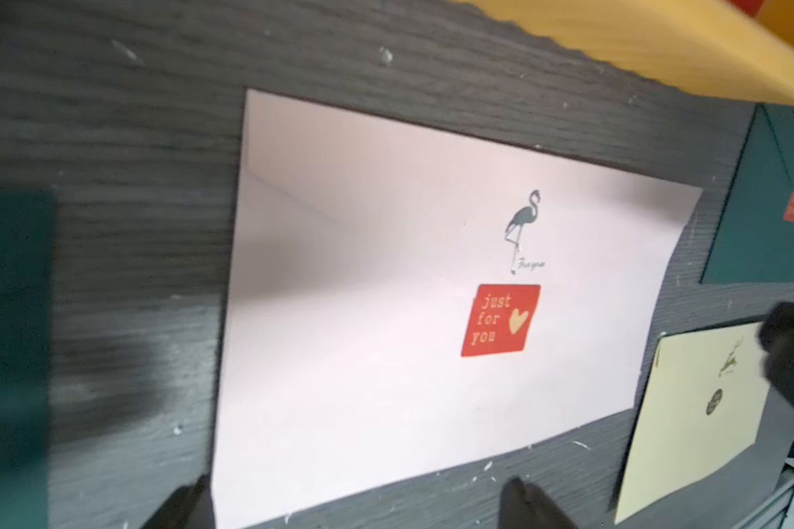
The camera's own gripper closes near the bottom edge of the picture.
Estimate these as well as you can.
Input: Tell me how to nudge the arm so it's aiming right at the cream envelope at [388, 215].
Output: 1.2 cm right; 3.9 cm up.
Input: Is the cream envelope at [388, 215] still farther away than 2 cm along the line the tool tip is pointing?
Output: Yes.
